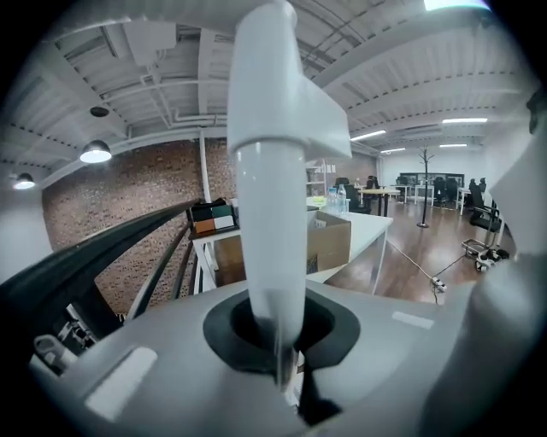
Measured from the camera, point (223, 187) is 2.9 metres away.
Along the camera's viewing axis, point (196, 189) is 2.5 metres out.
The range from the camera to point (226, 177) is 2.9 metres.
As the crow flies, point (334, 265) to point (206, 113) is 3.3 metres.
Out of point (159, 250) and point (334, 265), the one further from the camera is point (159, 250).
